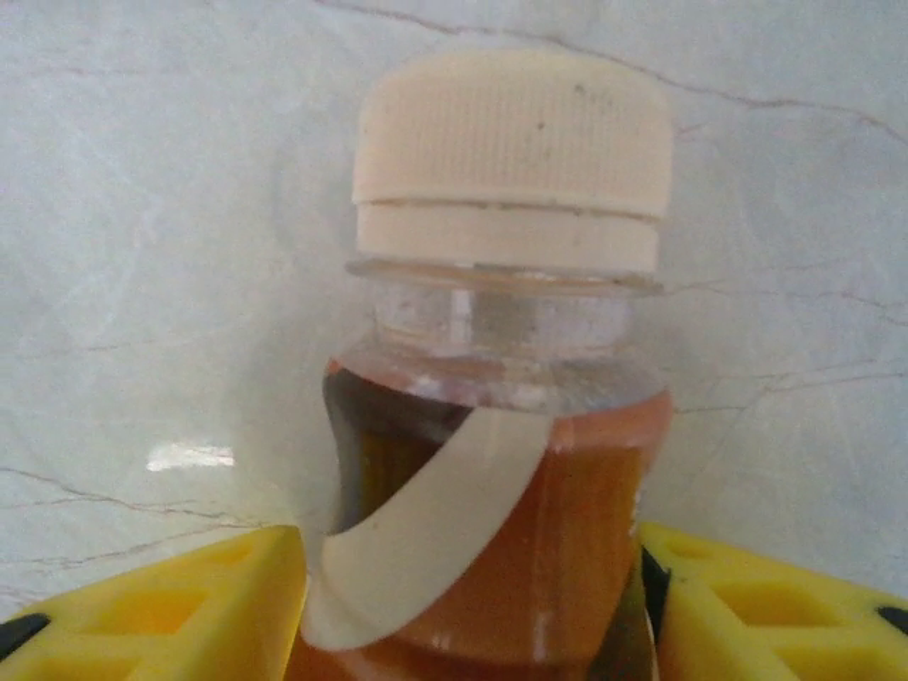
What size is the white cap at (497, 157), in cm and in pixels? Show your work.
True span ~ 3.9 cm
Opposite edges: (357, 149), (670, 167)
Apparent span = sqrt((670 - 357)**2 + (167 - 149)**2) = 314 px
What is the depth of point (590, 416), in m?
0.062
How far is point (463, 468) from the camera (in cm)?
6.2
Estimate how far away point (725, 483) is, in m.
0.085
